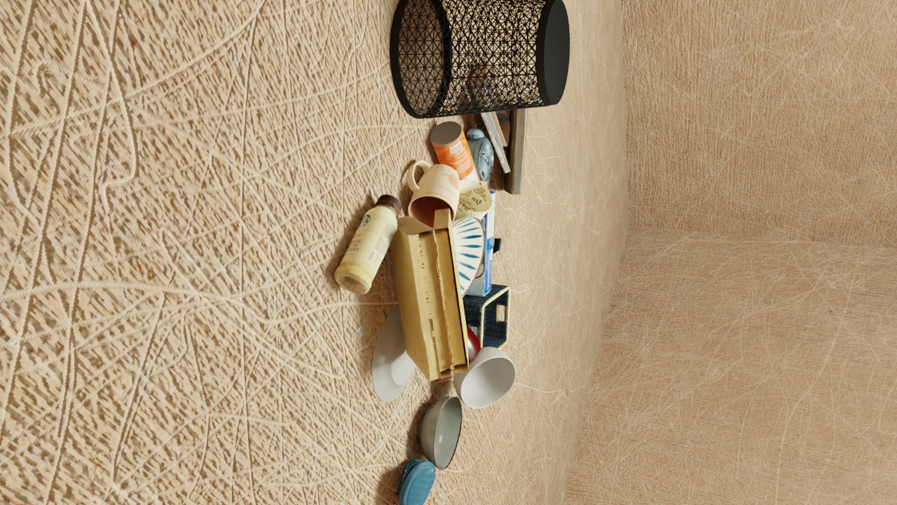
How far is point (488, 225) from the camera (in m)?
1.37
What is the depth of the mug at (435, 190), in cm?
114.1
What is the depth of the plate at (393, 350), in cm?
115.5
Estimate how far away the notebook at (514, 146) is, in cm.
150.4
